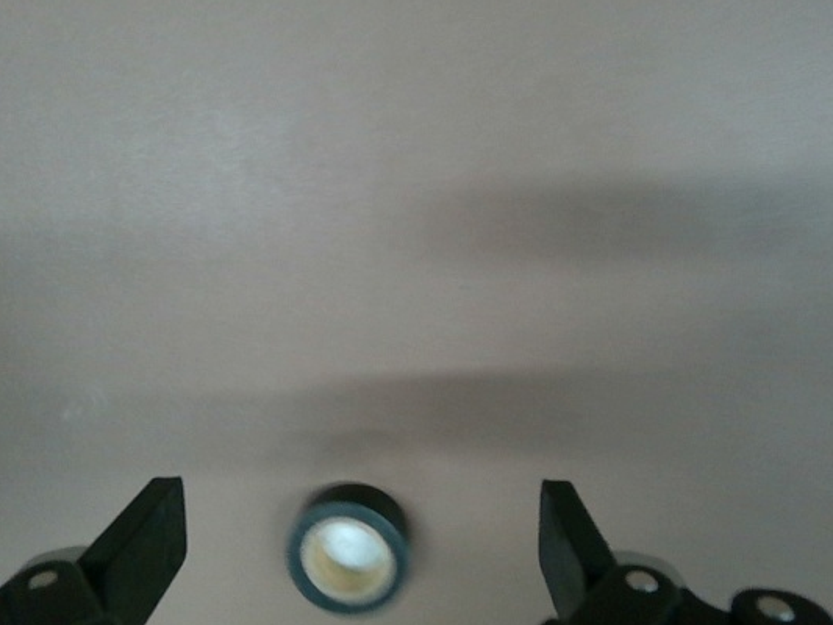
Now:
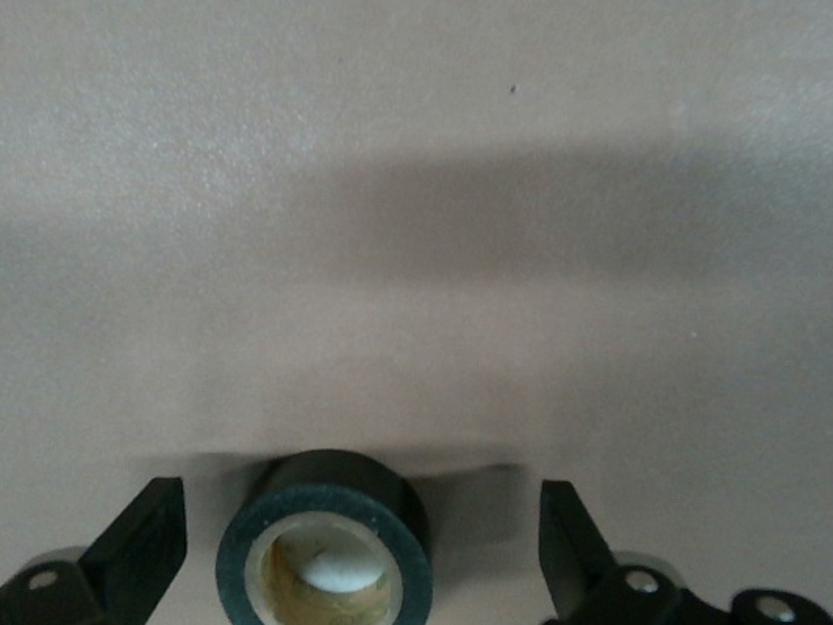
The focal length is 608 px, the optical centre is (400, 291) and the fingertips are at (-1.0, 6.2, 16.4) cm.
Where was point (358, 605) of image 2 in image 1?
[364, 572]
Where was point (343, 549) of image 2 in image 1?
[356, 539]
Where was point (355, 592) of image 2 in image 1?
[362, 565]
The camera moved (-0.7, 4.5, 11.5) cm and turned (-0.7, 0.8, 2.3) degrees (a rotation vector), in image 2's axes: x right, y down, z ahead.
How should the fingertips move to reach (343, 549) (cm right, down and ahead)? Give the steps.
Match in image 1: (356, 539)
Lens distortion: small, but the point shifts too little to triangulate reliably
Depth: about 15.5 cm
Right of the camera = (x - centre x) * depth / focal length = (343 - 400) * 15.5 / 608 = -1.5 cm
Down from the camera = (y - centre y) * depth / focal length = (549 - 291) * 15.5 / 608 = 6.6 cm
Offset = (right, down, depth) - fingertips = (-1.5, 6.6, 15.5) - (-1.0, 6.2, 16.4) = (-0.5, 0.4, -0.9) cm
Would the fingertips close on that exact spot? yes
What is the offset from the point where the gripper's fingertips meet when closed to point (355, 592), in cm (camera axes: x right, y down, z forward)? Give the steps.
Match in image 1: (362, 565)
Lens distortion: small, but the point shifts too little to triangulate reliably
Depth: about 15.5 cm
Right of the camera = (x - centre x) * depth / focal length = (355 - 400) * 15.5 / 608 = -1.1 cm
Down from the camera = (y - centre y) * depth / focal length = (592 - 291) * 15.5 / 608 = 7.7 cm
Offset = (right, down, depth) - fingertips = (-1.1, 7.7, 15.5) - (-1.0, 6.2, 16.4) = (-0.1, 1.5, -0.9) cm
Would the fingertips close on that exact spot? maybe
